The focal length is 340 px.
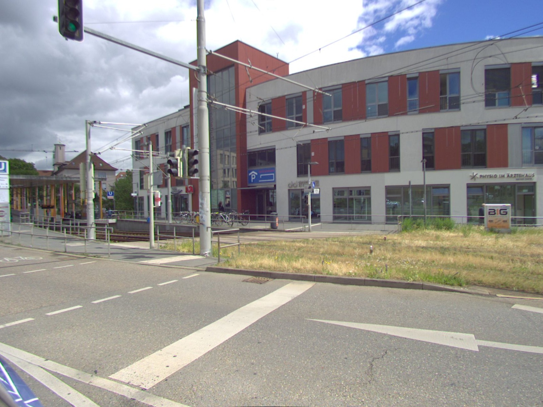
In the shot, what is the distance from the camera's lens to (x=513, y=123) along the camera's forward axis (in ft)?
74.9

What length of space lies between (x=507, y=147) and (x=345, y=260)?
66.2ft

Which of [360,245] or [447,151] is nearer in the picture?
[360,245]

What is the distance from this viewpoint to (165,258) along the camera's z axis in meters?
10.5

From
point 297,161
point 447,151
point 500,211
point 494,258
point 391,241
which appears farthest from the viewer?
point 297,161

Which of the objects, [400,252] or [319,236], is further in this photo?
[319,236]

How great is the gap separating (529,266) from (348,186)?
18391mm

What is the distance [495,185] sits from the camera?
2314cm

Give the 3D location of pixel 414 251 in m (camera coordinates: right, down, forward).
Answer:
(4.47, 1.45, 10.57)

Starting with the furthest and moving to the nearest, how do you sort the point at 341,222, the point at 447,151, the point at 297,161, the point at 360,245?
the point at 297,161 > the point at 447,151 > the point at 341,222 > the point at 360,245

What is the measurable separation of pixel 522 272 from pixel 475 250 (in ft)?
12.8

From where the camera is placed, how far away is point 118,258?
10825 millimetres

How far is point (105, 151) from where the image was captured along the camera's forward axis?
17.4 m

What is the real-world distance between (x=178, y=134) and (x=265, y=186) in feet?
49.6

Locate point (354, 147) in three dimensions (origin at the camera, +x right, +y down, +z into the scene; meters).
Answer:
(6.37, -4.20, 25.92)

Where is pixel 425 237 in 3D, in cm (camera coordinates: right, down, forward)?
(694, 148, 1524)

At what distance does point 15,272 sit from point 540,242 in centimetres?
1681

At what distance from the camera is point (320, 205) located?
2725 centimetres

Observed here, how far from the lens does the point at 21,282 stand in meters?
7.24

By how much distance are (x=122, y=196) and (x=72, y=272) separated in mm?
64302

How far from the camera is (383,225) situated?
24610 mm

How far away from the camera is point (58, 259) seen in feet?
35.9
